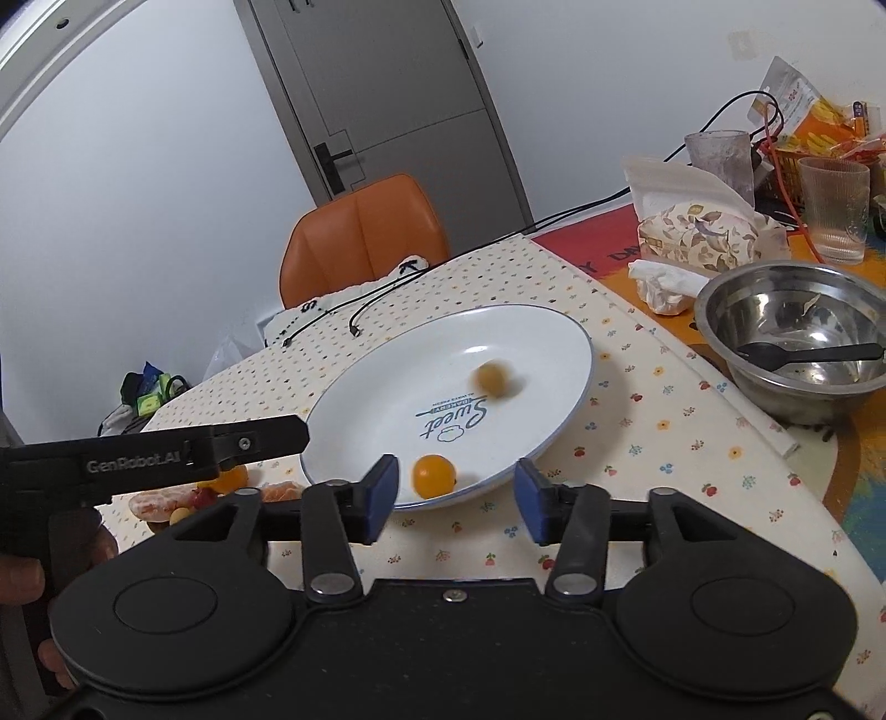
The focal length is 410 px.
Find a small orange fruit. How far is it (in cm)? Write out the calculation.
Position in the image: (432, 471)
Endpoints: (412, 476), (455, 476)
Span in pixels = 455 - 412 = 43 px
Actual span ≈ 2.3 cm
Depth = focal length × actual span / span in pixels = 410 × 2.3 / 43 = 21.9 cm
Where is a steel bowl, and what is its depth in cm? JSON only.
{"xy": [786, 303], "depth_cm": 21.2}
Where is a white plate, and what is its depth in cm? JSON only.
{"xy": [407, 401], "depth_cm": 32.7}
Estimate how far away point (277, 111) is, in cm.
138.3
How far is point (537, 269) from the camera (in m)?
0.481
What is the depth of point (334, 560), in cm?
6.2
